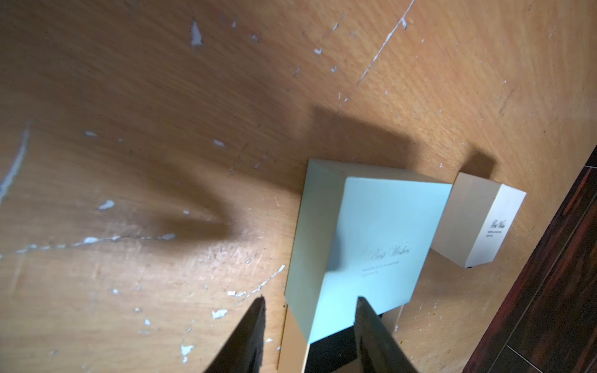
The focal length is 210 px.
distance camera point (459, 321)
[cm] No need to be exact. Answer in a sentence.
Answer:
From the viewpoint of this photo, point (459, 321) is 38 centimeters away.
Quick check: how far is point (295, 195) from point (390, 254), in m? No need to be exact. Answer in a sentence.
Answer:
Between point (295, 195) and point (390, 254), the distance is 0.07 meters.
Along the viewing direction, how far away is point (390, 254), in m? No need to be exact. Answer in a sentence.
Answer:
Point (390, 254) appears at a camera distance of 0.13 meters.
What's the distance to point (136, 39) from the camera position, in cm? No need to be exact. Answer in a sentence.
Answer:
The distance between the lens and point (136, 39) is 7 centimeters.
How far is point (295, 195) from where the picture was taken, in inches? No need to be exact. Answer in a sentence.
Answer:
The estimated depth of point (295, 195) from the camera is 5 inches.
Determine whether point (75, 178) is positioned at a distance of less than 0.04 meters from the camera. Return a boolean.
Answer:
False
